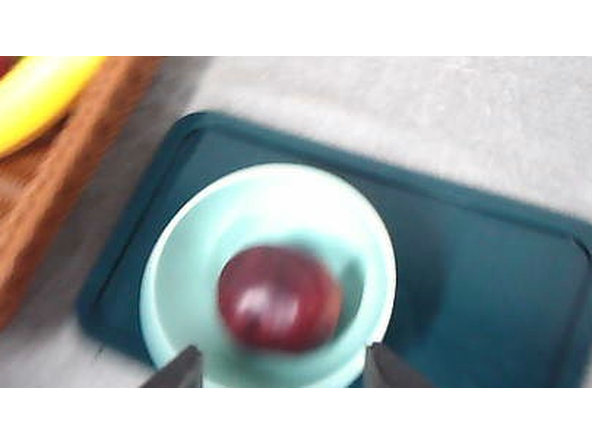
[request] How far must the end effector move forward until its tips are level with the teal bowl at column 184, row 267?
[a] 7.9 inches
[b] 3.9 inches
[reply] [a] 7.9 inches
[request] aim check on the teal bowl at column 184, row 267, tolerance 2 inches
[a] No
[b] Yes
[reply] [a] No
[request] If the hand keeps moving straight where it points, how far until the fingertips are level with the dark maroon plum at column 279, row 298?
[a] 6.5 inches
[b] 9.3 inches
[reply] [a] 6.5 inches
